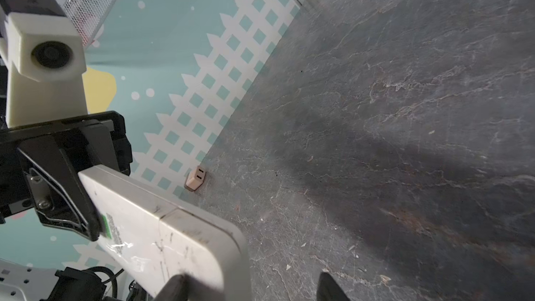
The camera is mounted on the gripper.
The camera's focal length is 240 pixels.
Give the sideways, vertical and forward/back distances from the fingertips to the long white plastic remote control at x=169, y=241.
That's 3.2 cm left, 1.4 cm up and 1.1 cm forward.

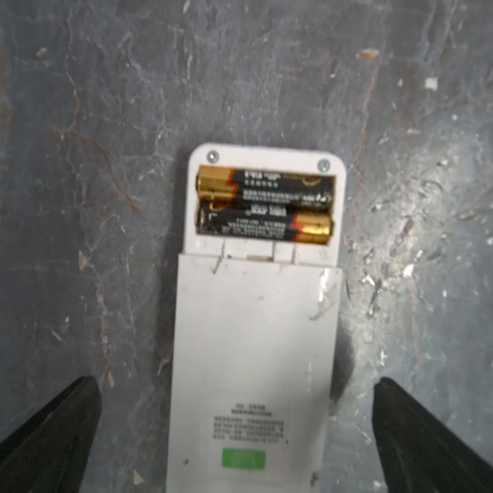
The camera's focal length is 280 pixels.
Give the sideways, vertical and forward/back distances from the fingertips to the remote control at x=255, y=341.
That's 0.9 cm right, 1.7 cm up and 0.7 cm forward.

